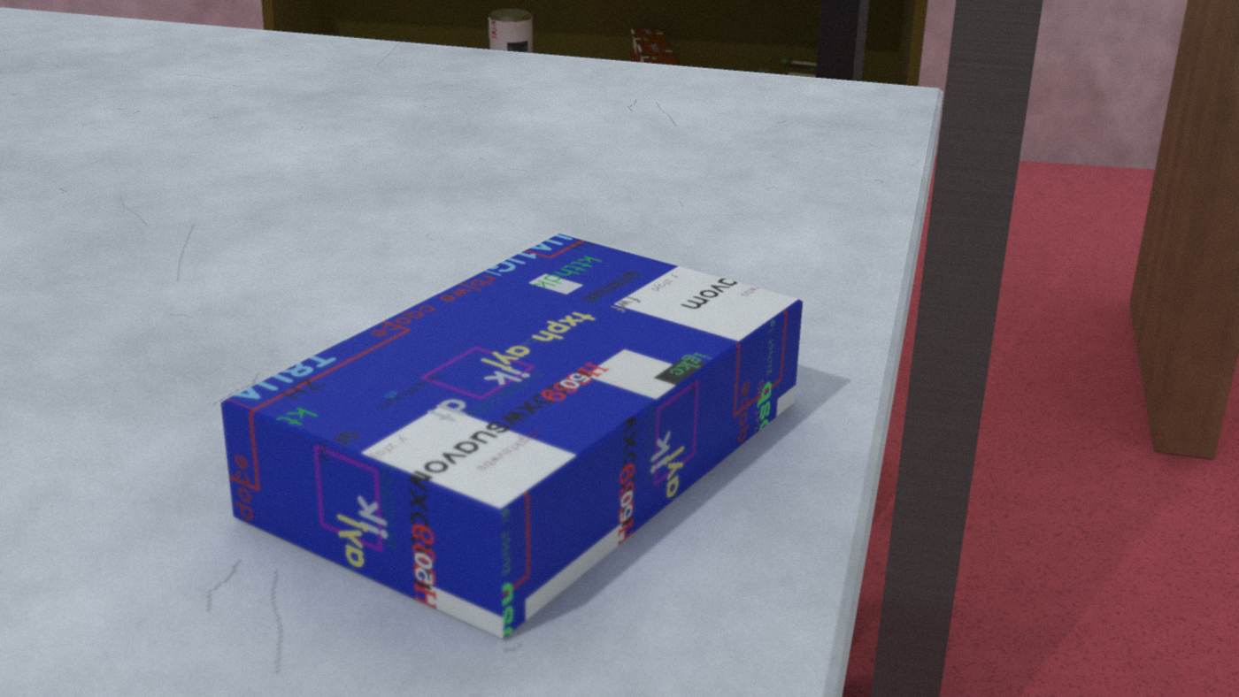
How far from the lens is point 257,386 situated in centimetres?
29.7

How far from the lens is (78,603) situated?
27.7 cm

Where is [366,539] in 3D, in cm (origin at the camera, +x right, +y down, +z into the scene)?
(-4.9, 3.7, 28.1)

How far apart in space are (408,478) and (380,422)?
2.1 cm

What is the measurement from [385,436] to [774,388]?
0.340 feet

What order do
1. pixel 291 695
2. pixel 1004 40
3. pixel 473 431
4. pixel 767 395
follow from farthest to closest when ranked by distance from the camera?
pixel 1004 40, pixel 767 395, pixel 473 431, pixel 291 695

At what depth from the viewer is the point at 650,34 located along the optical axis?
72.92 inches

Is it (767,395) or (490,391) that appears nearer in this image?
(490,391)

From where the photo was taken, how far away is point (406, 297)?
408 mm

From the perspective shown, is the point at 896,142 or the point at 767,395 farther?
the point at 896,142

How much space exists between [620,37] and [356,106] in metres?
1.372

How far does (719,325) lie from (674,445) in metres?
0.035

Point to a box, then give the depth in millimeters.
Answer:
(511, 424), 285 millimeters

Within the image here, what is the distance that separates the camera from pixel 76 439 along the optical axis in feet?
1.091

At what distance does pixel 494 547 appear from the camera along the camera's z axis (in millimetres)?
261

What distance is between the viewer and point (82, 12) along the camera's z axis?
3.503 m

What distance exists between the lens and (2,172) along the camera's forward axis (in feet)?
1.622

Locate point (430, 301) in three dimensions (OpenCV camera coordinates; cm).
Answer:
(-4.4, -1.1, 33.7)
